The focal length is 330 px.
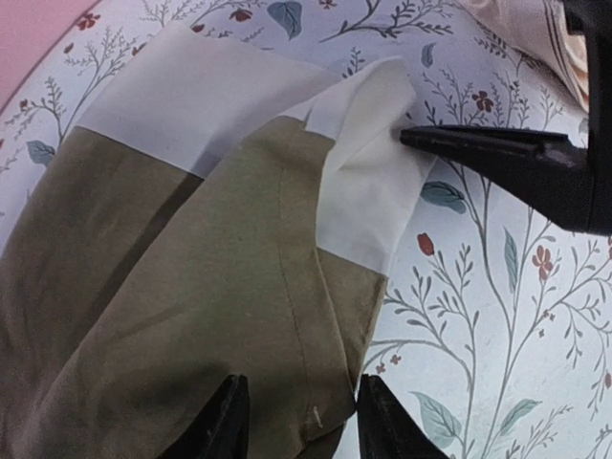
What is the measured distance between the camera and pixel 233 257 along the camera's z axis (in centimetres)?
9.9

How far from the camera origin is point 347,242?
0.12 metres

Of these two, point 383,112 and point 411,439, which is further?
point 383,112

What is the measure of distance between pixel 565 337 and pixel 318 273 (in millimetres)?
130

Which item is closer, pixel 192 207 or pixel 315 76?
pixel 192 207

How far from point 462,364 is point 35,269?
17.5 centimetres

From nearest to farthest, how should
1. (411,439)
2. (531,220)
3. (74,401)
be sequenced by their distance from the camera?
(411,439) < (74,401) < (531,220)

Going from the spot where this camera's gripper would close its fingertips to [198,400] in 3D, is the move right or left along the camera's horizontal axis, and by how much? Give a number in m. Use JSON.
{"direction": "left", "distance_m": 0.036}

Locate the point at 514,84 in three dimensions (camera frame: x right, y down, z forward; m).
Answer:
(0.127, -0.084, 0.155)

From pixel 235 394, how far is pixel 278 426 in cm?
3.2

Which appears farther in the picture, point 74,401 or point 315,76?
point 315,76

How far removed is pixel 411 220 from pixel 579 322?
0.363 feet

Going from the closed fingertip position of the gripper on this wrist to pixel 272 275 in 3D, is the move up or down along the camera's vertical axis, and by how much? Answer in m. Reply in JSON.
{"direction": "up", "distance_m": 0.035}

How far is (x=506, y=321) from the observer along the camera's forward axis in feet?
0.39

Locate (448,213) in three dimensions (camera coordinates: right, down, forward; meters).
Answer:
(0.061, -0.005, 0.128)

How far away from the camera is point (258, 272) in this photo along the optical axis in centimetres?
10.4

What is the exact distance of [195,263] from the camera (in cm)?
9.3

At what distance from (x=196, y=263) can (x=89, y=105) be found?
112mm

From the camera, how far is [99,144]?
111 mm

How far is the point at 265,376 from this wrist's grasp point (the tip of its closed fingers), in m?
0.01

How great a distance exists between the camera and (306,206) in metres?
0.11

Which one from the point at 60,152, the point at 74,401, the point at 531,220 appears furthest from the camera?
the point at 531,220

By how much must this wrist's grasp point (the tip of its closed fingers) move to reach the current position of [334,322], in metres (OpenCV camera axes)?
(0.010, -0.019, 0.014)

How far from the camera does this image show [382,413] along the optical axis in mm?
68

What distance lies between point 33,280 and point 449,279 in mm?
167

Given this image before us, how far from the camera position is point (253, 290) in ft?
0.34

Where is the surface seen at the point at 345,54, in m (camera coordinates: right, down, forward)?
(0.021, -0.084, 0.146)
